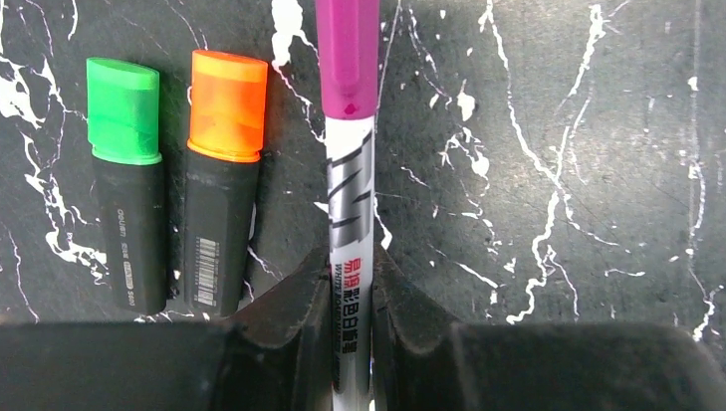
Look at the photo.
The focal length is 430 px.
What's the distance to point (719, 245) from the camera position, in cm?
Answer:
I'd estimate 15.0 cm.
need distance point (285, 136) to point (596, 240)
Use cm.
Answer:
approx 12.0 cm
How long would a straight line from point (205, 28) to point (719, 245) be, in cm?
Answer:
Around 19.6 cm.
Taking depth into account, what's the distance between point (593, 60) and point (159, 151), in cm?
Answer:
Roughly 16.1 cm in a straight line.
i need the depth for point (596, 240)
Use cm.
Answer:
Estimated at 15.6 cm.
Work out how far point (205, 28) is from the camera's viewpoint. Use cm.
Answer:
I'd say 15.1 cm.
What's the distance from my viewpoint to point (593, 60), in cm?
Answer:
That's 13.6 cm.
